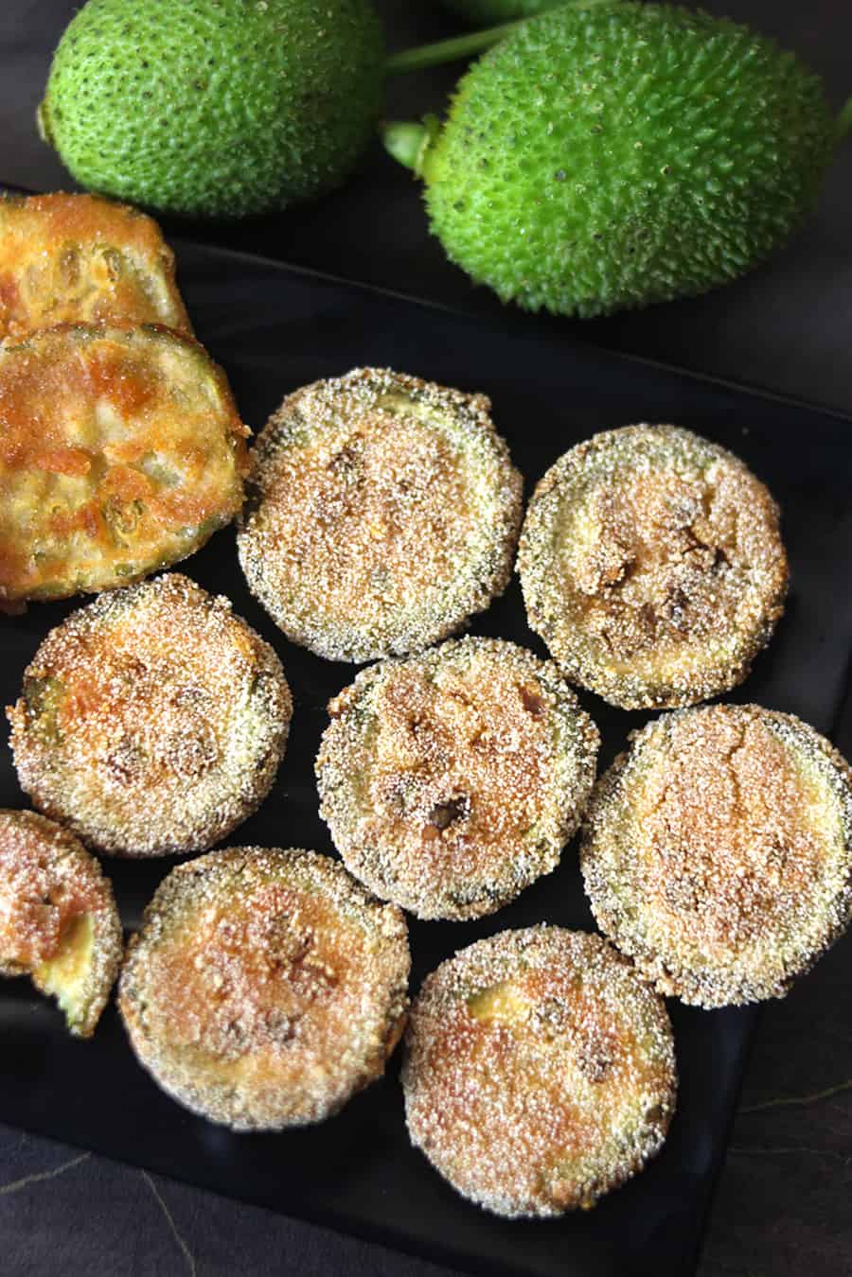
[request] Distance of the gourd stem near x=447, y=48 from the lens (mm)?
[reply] Approximately 388 millimetres.
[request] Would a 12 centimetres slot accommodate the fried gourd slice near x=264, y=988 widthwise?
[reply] Yes
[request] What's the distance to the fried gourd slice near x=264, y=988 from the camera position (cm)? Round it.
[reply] Roughly 34 centimetres.
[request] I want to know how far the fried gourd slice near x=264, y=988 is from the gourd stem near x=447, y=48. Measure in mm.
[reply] Roughly 191 millimetres in a straight line.
